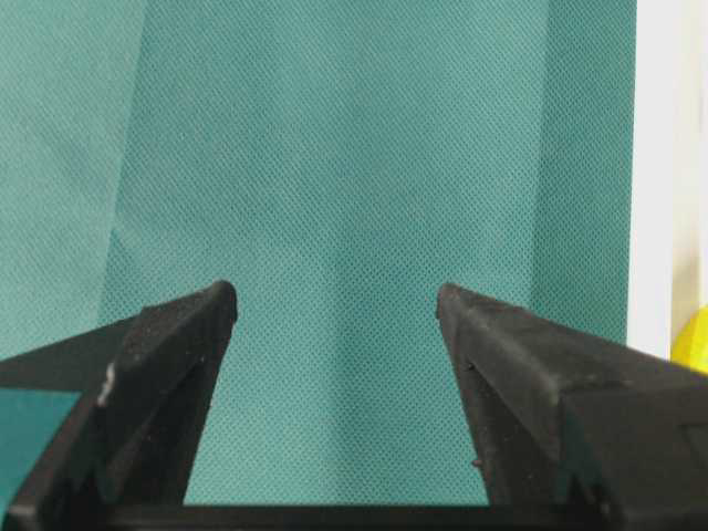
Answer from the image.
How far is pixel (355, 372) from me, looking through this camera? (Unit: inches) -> Roughly 8.4 inches
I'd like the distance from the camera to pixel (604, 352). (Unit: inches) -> Roughly 4.1 inches
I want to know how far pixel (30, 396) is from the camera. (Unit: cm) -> Roughly 8.6 centimetres
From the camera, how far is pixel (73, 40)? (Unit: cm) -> Roughly 21.5 centimetres
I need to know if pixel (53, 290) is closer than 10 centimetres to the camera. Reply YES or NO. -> NO
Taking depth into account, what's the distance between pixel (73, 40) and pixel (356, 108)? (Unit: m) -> Roughly 0.087 metres
